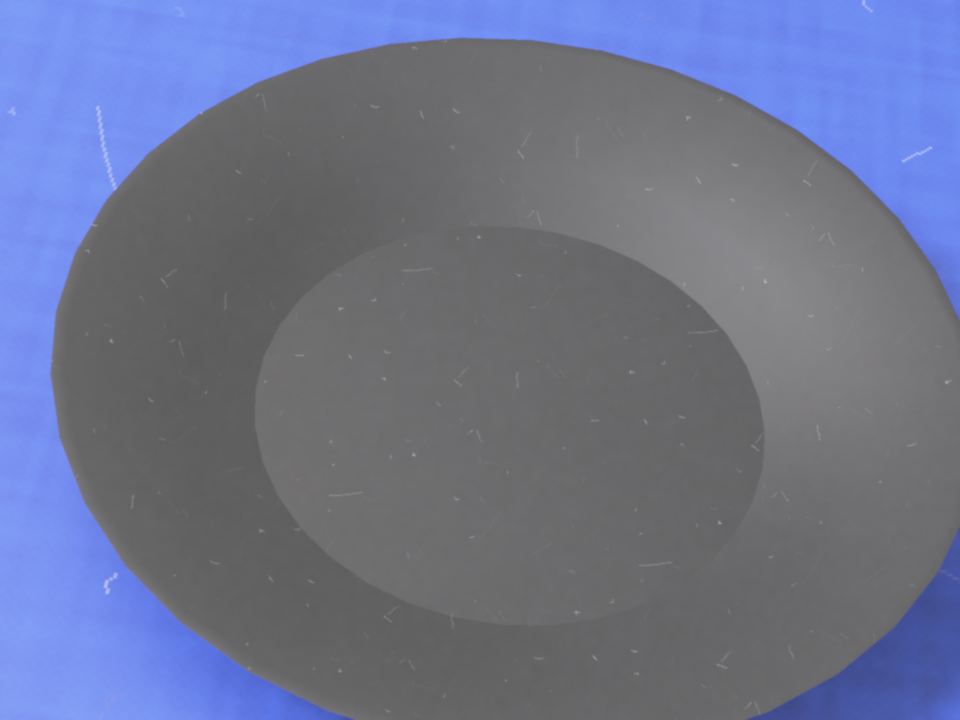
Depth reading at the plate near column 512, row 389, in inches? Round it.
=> 20
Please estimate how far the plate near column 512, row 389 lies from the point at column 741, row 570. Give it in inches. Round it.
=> 3
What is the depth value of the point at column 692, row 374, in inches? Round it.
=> 21
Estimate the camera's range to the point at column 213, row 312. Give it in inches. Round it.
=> 20
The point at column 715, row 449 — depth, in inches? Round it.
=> 20
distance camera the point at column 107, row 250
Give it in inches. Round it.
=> 20
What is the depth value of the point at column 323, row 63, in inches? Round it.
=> 22
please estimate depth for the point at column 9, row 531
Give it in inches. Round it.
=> 19
